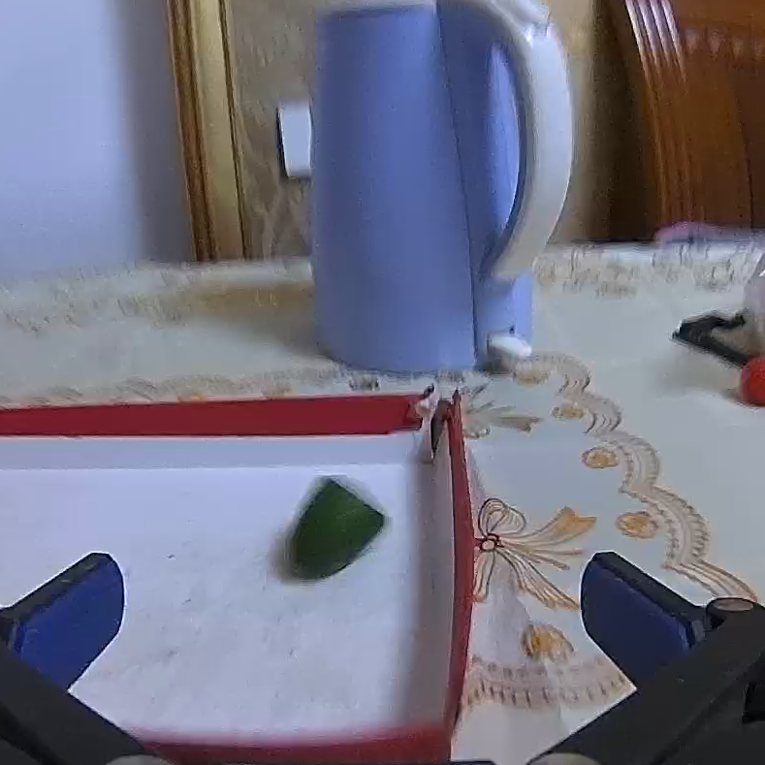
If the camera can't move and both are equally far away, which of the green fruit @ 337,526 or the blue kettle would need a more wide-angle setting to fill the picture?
the blue kettle

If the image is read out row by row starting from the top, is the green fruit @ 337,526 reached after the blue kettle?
yes

